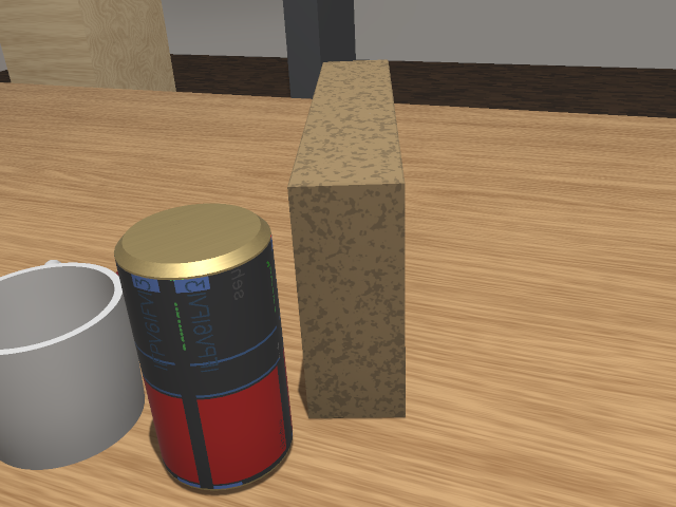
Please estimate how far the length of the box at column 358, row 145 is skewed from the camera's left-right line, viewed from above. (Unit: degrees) 88
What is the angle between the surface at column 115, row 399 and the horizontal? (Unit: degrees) 88
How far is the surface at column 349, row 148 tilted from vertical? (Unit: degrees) 90
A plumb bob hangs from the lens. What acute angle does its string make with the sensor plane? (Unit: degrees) 28
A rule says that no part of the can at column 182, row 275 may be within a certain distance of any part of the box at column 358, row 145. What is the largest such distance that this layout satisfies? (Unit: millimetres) 11
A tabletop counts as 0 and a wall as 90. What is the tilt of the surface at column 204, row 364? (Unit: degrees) 90
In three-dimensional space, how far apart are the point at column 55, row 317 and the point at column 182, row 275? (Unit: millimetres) 164
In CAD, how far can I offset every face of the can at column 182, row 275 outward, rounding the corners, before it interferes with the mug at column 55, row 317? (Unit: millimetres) 21
